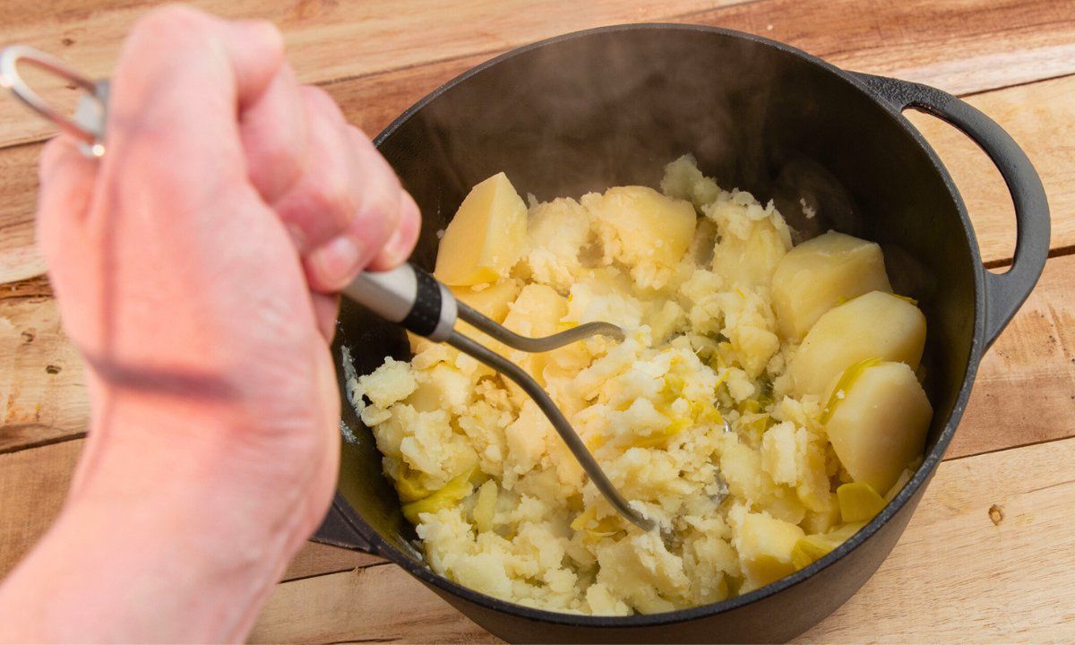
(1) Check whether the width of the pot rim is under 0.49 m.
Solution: yes
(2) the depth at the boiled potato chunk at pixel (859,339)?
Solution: 0.489 m
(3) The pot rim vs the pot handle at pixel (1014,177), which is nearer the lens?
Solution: the pot rim
